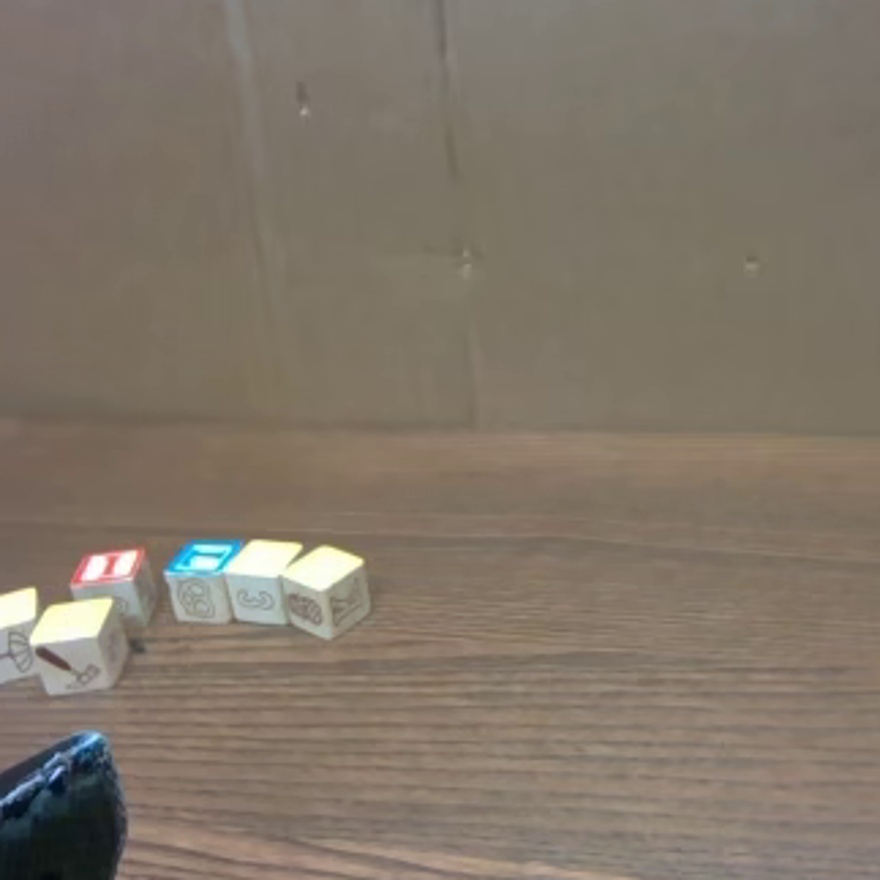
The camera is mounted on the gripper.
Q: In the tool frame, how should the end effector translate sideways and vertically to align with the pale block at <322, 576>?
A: left by 0.108 m, down by 0.157 m
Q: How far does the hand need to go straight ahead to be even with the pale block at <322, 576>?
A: approx. 0.292 m
